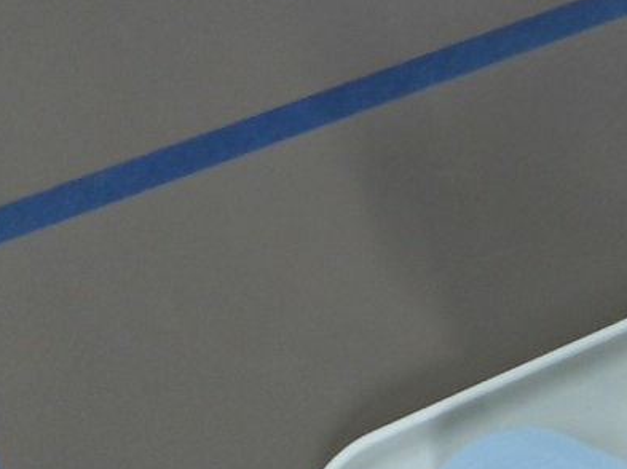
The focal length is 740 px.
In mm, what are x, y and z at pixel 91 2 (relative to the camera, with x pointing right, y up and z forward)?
(-65, 68, 223)

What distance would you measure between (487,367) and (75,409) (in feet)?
0.39

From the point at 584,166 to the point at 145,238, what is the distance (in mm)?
135

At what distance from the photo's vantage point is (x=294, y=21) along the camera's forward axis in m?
0.23

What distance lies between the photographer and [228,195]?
221 mm

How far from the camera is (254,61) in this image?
22.4cm

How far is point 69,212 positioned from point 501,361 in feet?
0.44

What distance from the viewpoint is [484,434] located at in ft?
0.71

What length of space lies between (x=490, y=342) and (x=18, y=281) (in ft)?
0.45

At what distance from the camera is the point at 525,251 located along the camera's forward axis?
0.734ft

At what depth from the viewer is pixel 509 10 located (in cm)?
22.9

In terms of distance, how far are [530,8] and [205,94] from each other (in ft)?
0.34

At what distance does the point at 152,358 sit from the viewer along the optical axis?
217mm

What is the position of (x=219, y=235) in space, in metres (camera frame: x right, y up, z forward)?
(-0.027, 0.000, 0.220)

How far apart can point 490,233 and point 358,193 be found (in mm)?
42

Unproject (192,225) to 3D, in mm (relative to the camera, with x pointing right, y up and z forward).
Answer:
(-35, 3, 220)

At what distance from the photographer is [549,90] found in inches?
8.95

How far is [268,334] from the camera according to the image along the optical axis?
219 millimetres
